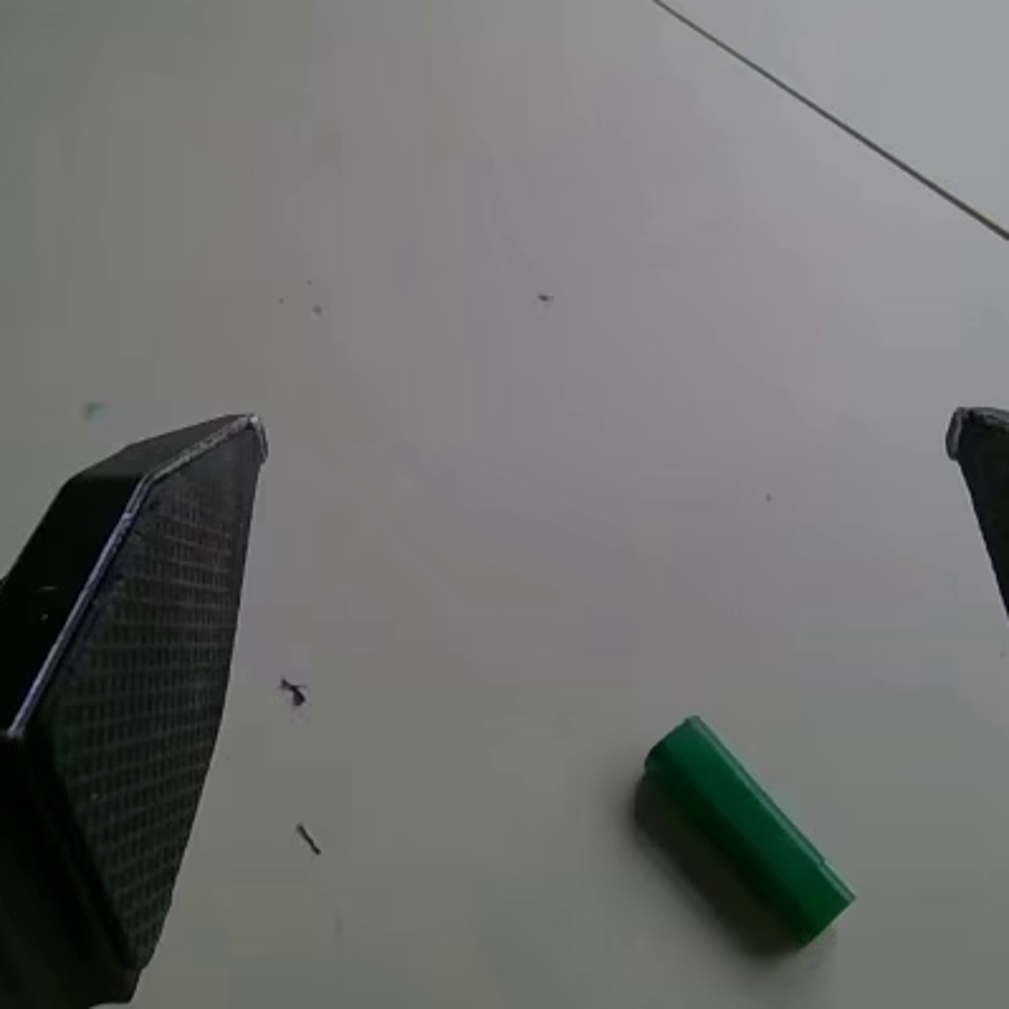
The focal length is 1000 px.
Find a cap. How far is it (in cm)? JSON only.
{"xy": [744, 830], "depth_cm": 14.5}
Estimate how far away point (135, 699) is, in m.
0.070
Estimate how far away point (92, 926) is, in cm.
6.5
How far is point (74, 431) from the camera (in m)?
0.200
